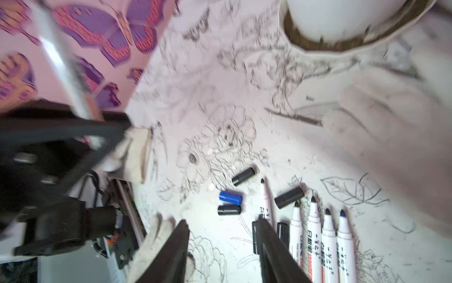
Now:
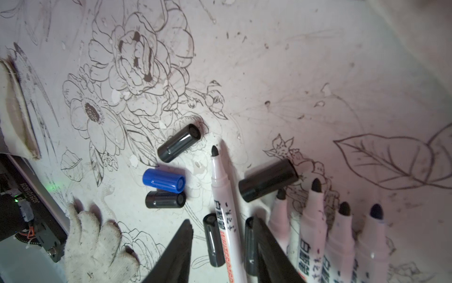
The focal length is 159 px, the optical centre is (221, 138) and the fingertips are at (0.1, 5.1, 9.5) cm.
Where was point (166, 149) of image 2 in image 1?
[236, 179]
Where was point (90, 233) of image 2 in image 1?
[163, 240]
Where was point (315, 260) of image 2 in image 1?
[315, 241]
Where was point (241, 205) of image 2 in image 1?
[275, 211]
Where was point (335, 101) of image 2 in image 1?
[318, 162]
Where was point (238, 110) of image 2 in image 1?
[275, 163]
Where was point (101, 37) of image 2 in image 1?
[210, 125]
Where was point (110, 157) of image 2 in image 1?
[196, 184]
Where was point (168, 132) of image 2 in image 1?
[236, 171]
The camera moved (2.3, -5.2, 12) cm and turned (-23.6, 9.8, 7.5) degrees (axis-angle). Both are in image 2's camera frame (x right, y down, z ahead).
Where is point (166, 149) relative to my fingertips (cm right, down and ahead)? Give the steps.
Match in image 1: (236, 179)
Lens distortion: small
Without the rotation = (236, 179) rotated by (23.6, -9.8, -7.5) degrees = (209, 112)
Parallax in x = 209 − 166 = 43 px
Pixels from centre = 209 − 221 = -12 px
Depth = (focal length × move right − pixels from centre × move ahead) ÷ parallax = (159 × 2.3 − (-12) × 12) ÷ 43 = (365.7 − (-144)) ÷ 43 = 509.7 ÷ 43 = 11.9 cm
Right of the camera = (x − centre x) × depth ÷ focal length = (166 − 221) × 11.9 ÷ 159 = -4.1 cm
Down from the camera = (y − centre y) × depth ÷ focal length = (149 − 138) × 11.9 ÷ 159 = 0.8 cm
From the fingertips = (right, down, depth) − fingertips = (-4.1, 0.8, 11.9) − (0.1, 5.1, 9.5) = (-4.2, -4.3, 2.4) cm
If I closed now, would that point be between the fingertips? no
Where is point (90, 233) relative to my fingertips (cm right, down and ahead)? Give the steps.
Match in image 1: (163, 240)
Lens distortion: small
Without the rotation = (163, 240) rotated by (23.6, -9.8, -7.5) degrees = (151, 174)
Parallax in x = 151 − 90 = 61 px
Pixels from centre = 151 − 221 = -70 px
Depth = (focal length × move right − pixels from centre × move ahead) ÷ parallax = (159 × 2.3 − (-70) × 12) ÷ 61 = (365.7 − (-840)) ÷ 61 = 1205.7 ÷ 61 = 19.8 cm
Right of the camera ≈ -16.4 cm
Down from the camera ≈ 11.0 cm
From the fingertips = (right, down, depth) − fingertips = (-16.4, 11.0, 19.8) − (0.1, 5.1, 9.5) = (-16.5, 5.9, 10.3) cm
If I closed now, would that point be between the fingertips? no
